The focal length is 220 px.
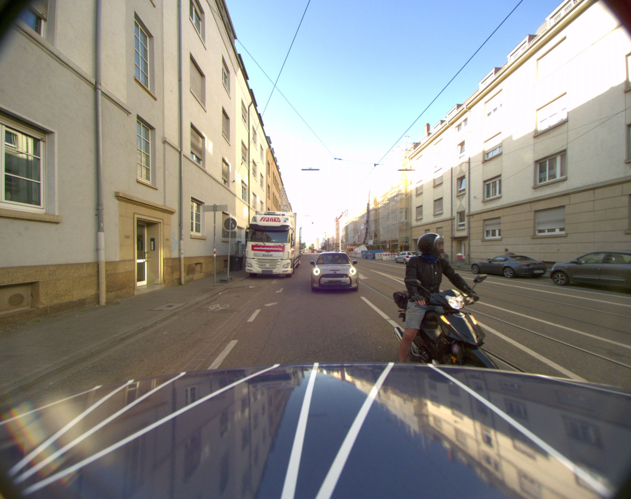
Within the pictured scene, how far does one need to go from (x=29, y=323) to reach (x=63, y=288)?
0.81m

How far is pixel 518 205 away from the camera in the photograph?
15329 millimetres

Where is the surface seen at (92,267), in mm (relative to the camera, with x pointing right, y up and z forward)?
(-5485, -373, 5410)

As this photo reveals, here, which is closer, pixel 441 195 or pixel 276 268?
pixel 276 268

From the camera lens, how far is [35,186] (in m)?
4.45

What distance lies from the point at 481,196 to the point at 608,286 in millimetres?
12597

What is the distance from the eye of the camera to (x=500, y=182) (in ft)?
56.4

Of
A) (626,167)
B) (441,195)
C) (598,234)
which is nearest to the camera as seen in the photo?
(626,167)

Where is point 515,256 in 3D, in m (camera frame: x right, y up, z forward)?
(11.41, -0.28, 12.71)

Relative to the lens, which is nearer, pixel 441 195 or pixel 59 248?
pixel 59 248

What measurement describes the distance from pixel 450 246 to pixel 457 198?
4.80 meters

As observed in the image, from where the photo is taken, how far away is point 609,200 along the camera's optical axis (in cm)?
1080

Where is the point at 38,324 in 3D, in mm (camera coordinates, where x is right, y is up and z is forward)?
(-5430, -1410, 4325)

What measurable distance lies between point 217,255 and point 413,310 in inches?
501

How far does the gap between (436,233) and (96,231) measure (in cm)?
2748

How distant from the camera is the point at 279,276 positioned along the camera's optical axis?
13795 mm

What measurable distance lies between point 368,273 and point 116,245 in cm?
1311

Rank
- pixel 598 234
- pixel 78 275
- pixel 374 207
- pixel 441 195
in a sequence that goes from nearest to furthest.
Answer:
pixel 78 275
pixel 598 234
pixel 441 195
pixel 374 207

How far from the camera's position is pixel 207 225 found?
38.3 feet

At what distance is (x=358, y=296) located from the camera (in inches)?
309

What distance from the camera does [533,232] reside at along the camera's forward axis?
47.5 ft

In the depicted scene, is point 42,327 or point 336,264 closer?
point 42,327

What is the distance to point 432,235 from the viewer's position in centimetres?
2594
